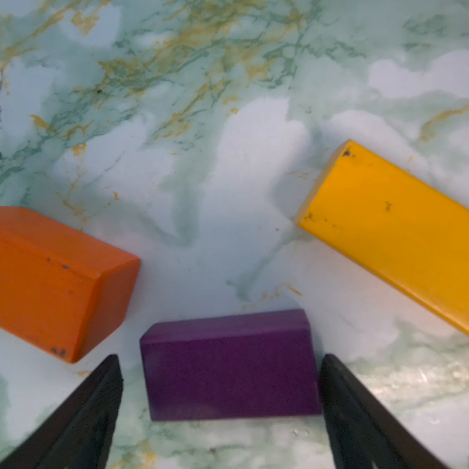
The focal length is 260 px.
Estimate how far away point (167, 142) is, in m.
0.105
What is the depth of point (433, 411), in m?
0.094
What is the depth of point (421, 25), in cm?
9.0
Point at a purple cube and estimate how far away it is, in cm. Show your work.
Position in the image: (231, 367)
Opposite edges: (145, 377), (315, 361)
Apparent size = √((315 - 145)² + (377 - 361)²) = 171 px
Actual size ≈ 5.9 cm
Distance from the camera = focal length × actual size / apparent size = 260 × 5.9 / 171 = 9.0 cm
